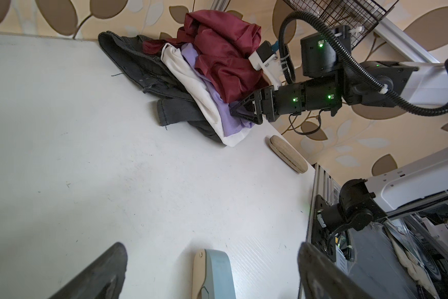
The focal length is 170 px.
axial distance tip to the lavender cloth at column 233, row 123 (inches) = 13.8
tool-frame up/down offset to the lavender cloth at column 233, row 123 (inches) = down: 1.6
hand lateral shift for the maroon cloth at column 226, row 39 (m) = right: 0.037
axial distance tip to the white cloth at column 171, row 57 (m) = 0.385
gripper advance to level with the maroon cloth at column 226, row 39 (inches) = 16.4
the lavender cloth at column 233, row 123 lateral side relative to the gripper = right
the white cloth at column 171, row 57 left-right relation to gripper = left
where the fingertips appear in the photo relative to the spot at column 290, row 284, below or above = above
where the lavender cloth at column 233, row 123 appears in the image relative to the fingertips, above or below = above
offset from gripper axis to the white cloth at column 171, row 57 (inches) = left: 3.5, up: 3.8
